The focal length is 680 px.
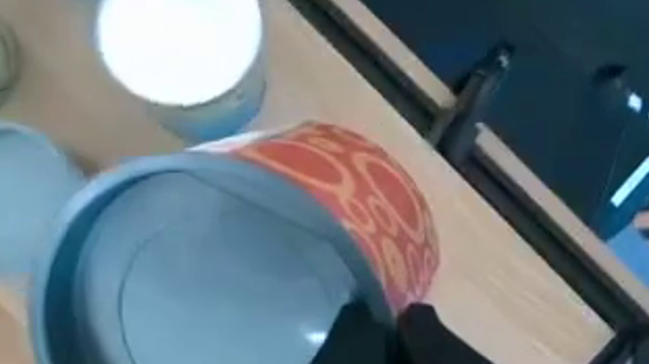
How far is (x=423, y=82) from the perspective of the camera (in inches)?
15.85

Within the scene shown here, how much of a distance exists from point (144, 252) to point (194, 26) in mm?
167

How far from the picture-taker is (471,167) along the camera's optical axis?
0.39m

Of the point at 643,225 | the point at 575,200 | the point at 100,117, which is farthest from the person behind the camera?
the point at 643,225

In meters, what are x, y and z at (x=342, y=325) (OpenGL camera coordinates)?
(0.002, -0.020, -0.095)

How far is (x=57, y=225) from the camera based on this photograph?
0.11 m

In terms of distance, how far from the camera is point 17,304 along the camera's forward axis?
1.269 ft

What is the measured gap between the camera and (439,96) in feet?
1.32

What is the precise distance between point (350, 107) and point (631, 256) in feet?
3.67

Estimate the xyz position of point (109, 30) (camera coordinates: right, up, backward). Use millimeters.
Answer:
(-84, 59, -266)

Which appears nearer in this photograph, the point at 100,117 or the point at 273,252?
the point at 273,252

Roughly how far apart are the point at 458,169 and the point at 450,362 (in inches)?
12.27

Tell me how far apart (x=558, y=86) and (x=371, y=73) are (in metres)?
0.47

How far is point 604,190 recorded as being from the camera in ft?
2.57

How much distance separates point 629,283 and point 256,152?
354 millimetres

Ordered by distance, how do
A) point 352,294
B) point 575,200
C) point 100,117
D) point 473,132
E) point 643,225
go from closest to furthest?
point 352,294, point 100,117, point 473,132, point 575,200, point 643,225

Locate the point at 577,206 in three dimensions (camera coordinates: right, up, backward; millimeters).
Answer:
(291, -30, -781)

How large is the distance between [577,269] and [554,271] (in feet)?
0.11

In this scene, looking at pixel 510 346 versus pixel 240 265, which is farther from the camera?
pixel 510 346

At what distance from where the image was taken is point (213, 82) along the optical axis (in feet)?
0.87

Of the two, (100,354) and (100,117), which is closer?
(100,354)

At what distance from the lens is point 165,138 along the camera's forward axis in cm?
36.0

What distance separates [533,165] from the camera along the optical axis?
778 mm
